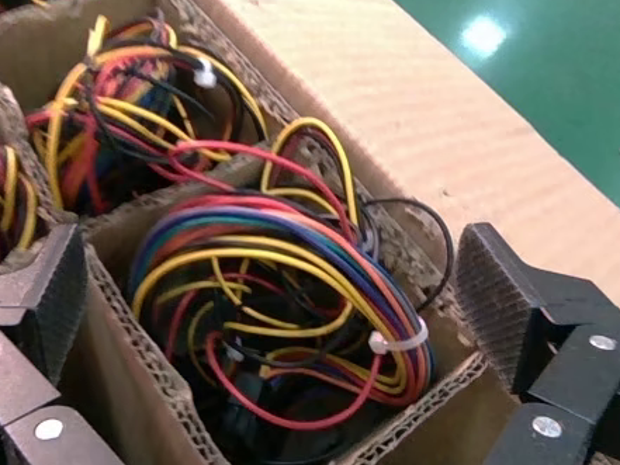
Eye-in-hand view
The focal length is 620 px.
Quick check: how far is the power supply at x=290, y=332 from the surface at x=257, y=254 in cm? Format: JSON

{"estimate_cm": 2.6}

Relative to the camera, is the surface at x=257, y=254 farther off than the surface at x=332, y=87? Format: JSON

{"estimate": false}

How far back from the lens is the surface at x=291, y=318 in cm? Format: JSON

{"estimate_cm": 18.8}

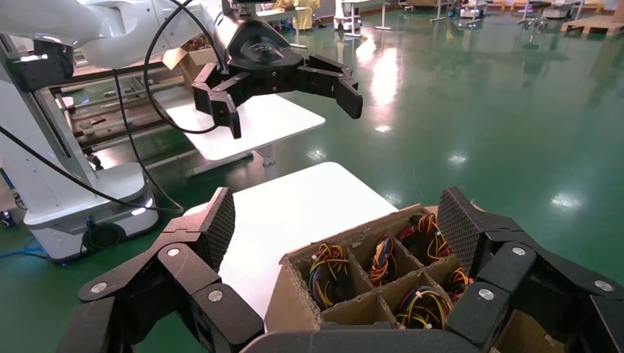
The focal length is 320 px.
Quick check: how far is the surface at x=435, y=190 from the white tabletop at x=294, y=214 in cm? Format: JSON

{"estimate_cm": 143.2}

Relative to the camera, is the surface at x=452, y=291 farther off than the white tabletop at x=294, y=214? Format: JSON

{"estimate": false}

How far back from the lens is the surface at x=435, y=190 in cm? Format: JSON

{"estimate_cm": 209.5}

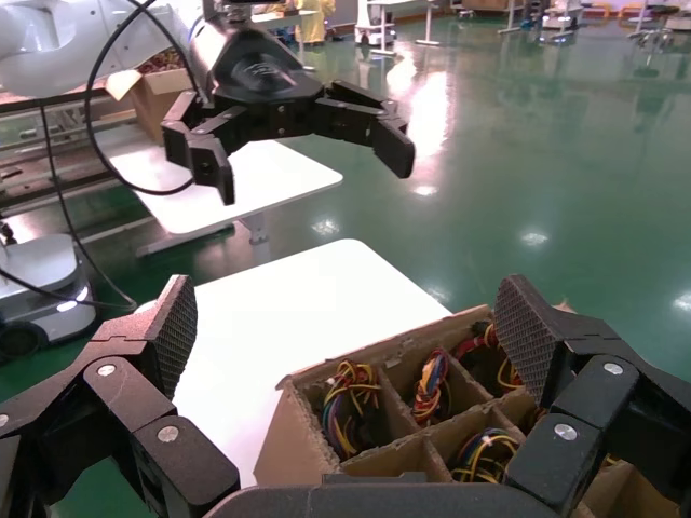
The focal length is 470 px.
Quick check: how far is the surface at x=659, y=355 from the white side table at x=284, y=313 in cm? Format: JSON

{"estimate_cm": 151.5}

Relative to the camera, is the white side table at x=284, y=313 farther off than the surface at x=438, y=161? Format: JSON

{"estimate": false}

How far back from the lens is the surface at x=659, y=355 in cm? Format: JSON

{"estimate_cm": 176.0}

